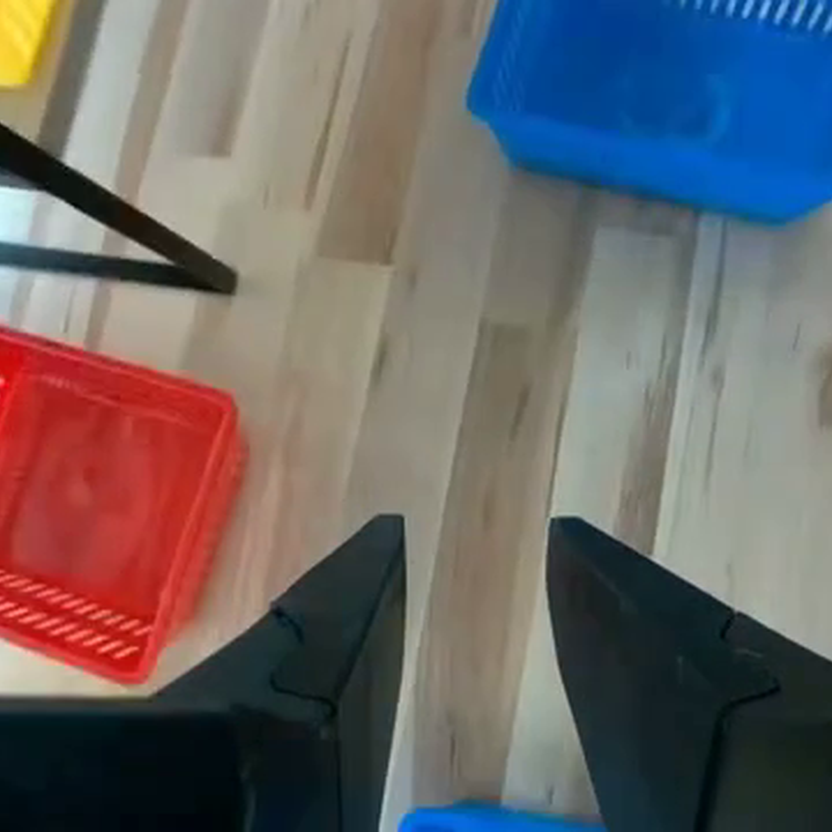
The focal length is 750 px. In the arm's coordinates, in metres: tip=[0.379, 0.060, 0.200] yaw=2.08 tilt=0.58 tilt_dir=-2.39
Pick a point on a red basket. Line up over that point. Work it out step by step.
Red basket: pixel (35, 498)
Going straight down, the gripper lands at: (526, 571)
Error right in the picture ≈ -0.226 m
Error up in the picture ≈ 0.034 m
Picture right, in the arm's axes = (cos(yaw), sin(yaw)) = (cos(2.08), sin(2.08)) = (-0.487, 0.873)
Picture up, in the arm's axes = (-sin(yaw), cos(yaw)) = (-0.873, -0.487)
Move = error right × picture right + error up × picture up = -0.226 × (-0.487, 0.873) + 0.034 × (-0.873, -0.487) = (0.080, -0.214) m
Target = tip + move = (0.379, 0.060) + (0.080, -0.214) = (0.459, -0.154) m
Length of the move = √(0.080² + (-0.214)²) = 0.228 m
Lined up before moving (within 0.02 m)? 0.228 ≥ 0.02, so no
